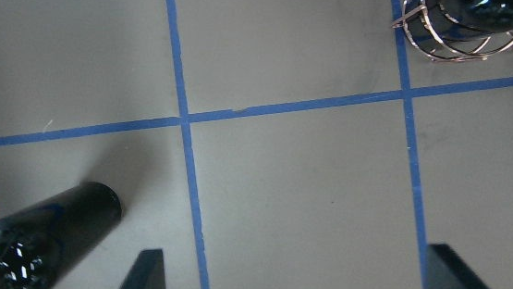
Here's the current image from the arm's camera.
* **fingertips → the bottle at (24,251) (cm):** 26
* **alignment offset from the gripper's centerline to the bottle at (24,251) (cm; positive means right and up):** [-19, -7]
